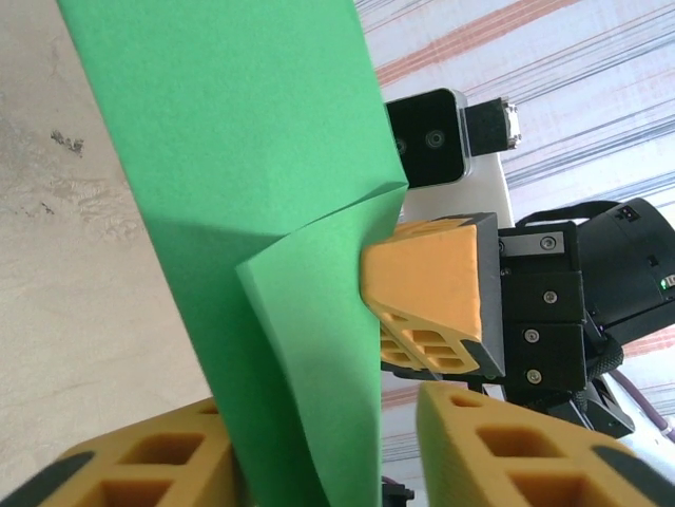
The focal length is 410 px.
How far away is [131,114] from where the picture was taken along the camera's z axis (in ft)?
0.21

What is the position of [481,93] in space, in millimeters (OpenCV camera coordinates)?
(221, -234, 610)

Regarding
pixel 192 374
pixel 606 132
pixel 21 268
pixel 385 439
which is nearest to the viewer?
pixel 21 268

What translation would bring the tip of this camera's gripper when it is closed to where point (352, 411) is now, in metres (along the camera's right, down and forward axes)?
(0.004, 0.002, -0.001)

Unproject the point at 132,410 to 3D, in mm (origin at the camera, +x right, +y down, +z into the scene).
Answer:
(-167, 132, 338)

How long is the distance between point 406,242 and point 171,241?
6.8 cm

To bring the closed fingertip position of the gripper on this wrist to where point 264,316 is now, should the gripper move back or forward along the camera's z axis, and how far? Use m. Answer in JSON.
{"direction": "back", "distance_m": 0.019}

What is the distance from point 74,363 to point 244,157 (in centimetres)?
30.3

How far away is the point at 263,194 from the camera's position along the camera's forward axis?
8.3cm

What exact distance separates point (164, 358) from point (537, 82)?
23.80 inches

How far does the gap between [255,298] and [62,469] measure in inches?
1.49

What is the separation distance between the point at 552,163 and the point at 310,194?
0.61 metres

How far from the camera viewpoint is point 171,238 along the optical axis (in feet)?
0.22

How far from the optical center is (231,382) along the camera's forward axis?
6.9cm

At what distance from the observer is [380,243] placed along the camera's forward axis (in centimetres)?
11.5

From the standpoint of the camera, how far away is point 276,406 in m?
0.07

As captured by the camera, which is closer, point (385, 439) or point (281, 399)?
point (281, 399)

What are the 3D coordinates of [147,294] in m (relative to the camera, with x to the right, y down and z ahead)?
(-0.179, 0.042, 0.394)

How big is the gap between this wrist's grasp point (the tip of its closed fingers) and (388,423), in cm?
72.8

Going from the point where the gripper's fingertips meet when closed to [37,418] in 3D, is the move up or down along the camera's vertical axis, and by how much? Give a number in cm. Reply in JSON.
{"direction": "down", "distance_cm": 7.7}

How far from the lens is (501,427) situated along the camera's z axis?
71 mm

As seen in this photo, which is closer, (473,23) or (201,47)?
(201,47)

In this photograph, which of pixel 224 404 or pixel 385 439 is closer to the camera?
pixel 224 404

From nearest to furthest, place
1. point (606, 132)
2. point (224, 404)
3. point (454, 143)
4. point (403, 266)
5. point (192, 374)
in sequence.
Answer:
point (224, 404) → point (403, 266) → point (454, 143) → point (192, 374) → point (606, 132)

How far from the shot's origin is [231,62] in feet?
0.27

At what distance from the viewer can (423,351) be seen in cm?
13.6
